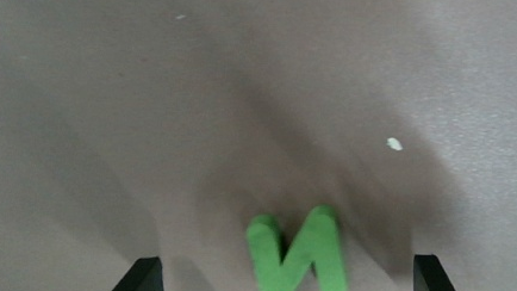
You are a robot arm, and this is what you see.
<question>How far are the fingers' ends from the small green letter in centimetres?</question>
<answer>About 1.3 cm.</answer>
